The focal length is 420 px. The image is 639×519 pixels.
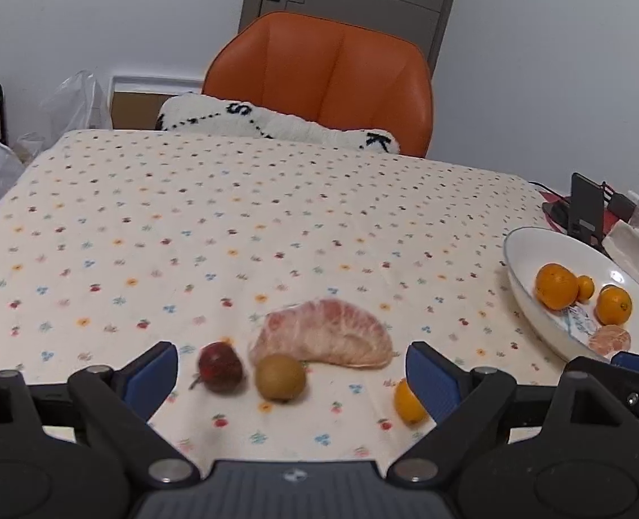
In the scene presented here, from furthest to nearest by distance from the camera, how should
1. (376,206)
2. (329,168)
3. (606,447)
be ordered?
(329,168) → (376,206) → (606,447)

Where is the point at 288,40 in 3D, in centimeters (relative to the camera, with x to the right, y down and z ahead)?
(-6.1, -46.5, 80.4)

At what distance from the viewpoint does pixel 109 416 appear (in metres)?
0.072

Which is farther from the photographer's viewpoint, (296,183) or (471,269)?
(296,183)

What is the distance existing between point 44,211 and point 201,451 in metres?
0.249

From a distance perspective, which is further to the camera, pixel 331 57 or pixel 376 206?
pixel 331 57

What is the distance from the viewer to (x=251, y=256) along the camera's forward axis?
0.316 metres

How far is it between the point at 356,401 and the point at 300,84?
0.760 metres

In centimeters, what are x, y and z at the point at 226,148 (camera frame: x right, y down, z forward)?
(-10.9, -13.2, 47.8)

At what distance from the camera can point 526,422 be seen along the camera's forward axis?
0.090 metres

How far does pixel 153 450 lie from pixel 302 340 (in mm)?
180

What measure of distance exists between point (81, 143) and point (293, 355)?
36.6cm

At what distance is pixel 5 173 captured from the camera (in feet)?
3.572

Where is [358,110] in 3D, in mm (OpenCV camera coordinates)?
(83, -308, 828)

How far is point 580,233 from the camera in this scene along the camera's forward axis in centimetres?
49.5

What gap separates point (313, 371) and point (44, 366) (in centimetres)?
15.5

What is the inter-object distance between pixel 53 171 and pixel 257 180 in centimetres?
21.4

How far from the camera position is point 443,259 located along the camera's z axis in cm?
37.9

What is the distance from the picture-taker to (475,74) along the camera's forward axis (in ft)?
4.816

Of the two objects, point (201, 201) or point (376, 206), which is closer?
point (201, 201)

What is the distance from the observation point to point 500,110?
134.7cm

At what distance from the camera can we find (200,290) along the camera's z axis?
27.3 centimetres

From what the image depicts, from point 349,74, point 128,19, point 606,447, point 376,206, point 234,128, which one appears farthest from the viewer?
point 128,19
